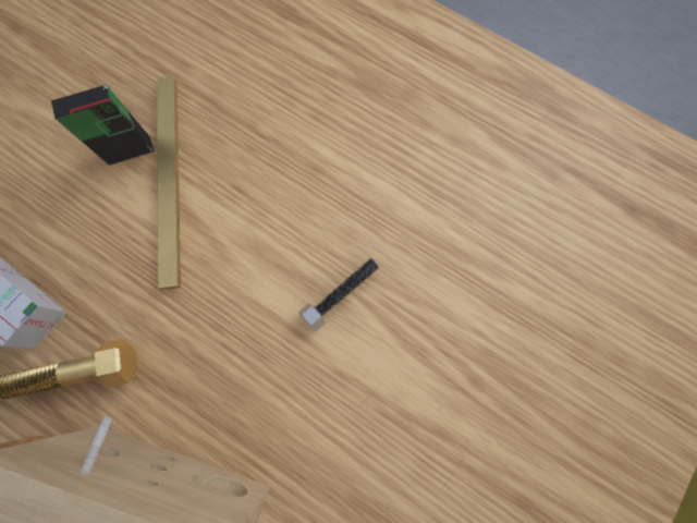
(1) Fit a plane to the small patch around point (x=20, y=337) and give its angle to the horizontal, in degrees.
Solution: 90
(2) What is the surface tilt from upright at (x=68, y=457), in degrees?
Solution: 0
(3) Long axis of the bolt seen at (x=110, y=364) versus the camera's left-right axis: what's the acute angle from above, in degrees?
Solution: 12
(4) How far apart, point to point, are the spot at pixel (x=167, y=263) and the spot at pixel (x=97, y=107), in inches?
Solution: 4.1
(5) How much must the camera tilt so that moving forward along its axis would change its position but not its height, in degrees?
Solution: 76
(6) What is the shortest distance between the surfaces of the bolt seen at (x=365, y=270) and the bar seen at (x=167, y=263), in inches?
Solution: 3.4
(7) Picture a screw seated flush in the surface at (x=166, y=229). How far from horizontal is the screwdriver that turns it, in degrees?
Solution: 90
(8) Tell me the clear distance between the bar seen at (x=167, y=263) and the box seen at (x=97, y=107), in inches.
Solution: 0.2
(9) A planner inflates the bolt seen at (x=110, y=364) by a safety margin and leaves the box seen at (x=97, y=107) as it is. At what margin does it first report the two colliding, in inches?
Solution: 5.2
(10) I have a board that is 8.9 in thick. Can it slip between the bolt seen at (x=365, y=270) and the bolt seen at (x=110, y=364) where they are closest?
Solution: no
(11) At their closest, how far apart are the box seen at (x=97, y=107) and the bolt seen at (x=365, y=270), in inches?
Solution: 6.5
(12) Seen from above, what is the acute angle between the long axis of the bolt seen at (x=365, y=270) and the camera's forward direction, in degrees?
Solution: 48
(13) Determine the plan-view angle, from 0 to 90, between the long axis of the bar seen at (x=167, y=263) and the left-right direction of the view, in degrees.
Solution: 84
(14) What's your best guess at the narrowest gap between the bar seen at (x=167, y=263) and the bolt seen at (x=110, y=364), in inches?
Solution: 1.5
